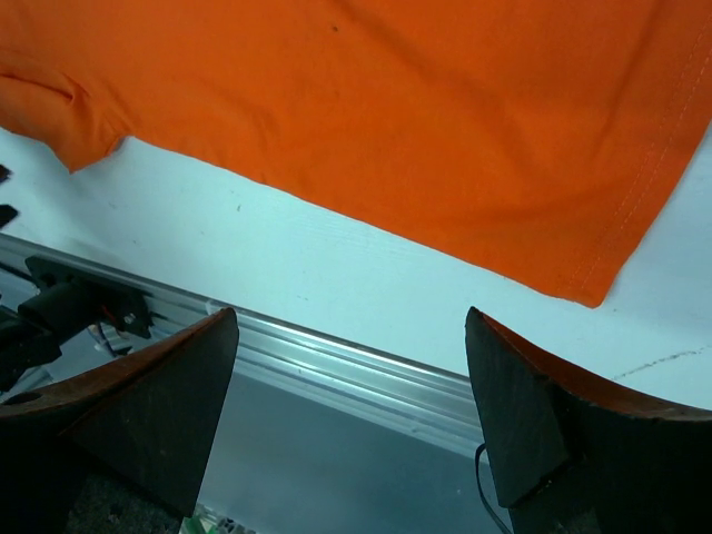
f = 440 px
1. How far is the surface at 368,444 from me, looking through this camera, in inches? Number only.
17.4
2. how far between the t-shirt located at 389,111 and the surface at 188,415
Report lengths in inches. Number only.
7.9
